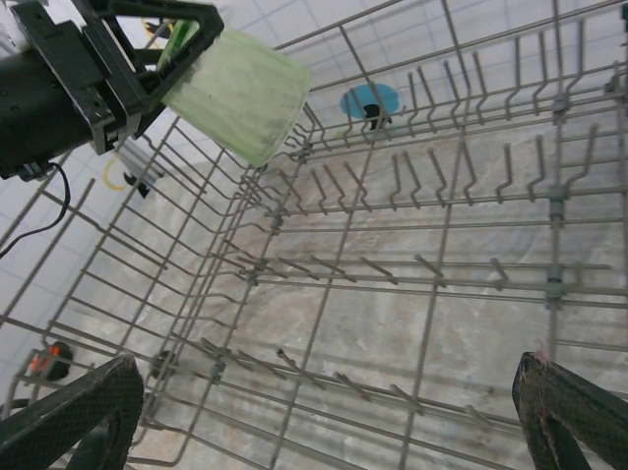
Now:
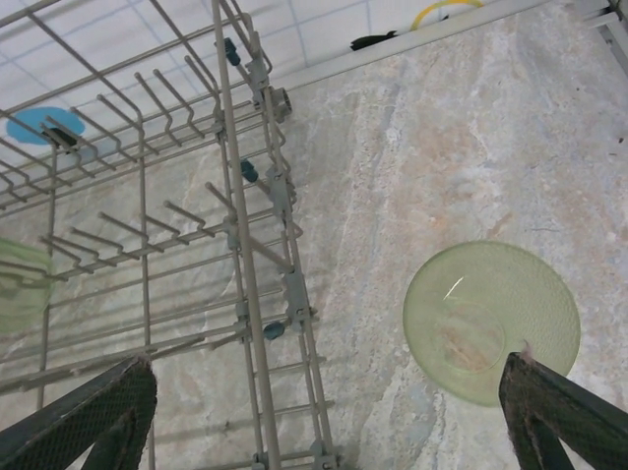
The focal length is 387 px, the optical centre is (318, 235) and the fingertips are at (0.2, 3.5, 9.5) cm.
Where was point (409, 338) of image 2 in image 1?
out of view
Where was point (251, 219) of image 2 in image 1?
[582, 193]
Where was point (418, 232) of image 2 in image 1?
out of view
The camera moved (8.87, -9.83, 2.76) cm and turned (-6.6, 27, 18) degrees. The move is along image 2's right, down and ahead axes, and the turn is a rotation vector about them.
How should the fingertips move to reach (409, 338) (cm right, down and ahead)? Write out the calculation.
Match in image 1: out of view, so can't triangulate
Depth by eye ≈ 19.7 cm
Right of the camera = (x − centre x) × depth ÷ focal length = (409 − 318) × 19.7 ÷ 387 = 4.6 cm
Down from the camera = (y − centre y) × depth ÷ focal length = (338 − 235) × 19.7 ÷ 387 = 5.2 cm
Offset = (right, down, depth) − fingertips = (4.6, 5.2, 19.7) − (0.2, 3.5, 9.5) = (4.4, 1.7, 10.2) cm
If I closed now, would that point be between the fingertips? no
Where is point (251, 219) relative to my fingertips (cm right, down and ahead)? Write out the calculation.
Match in image 1: (582, 193)
Lens distortion: small
Corrected for the turn = (582, 193) rotated by (6.6, -27, -18) degrees = (346, 115)
Parallax in y = 115 − 219 = -104 px
Pixels from centre = 115 − 235 = -120 px
Depth = (focal length × move down − pixels from centre × move ahead) ÷ parallax = (387 × (-9.83) − (-120) × 2.76) ÷ (-104) = (-3804.21 − (-331.2)) ÷ (-104) = -3473.01 ÷ (-104) = 33.4 cm
Right of the camera = (x − centre x) × depth ÷ focal length = (251 − 318) × 33.4 ÷ 387 = -5.8 cm
Down from the camera = (y − centre y) × depth ÷ focal length = (219 − 235) × 33.4 ÷ 387 = -1.4 cm
Offset = (right, down, depth) − fingertips = (-5.8, -1.4, 33.4) − (0.2, 3.5, 9.5) = (-6.0, -4.9, 23.9) cm
If I closed now, would that point be between the fingertips? no
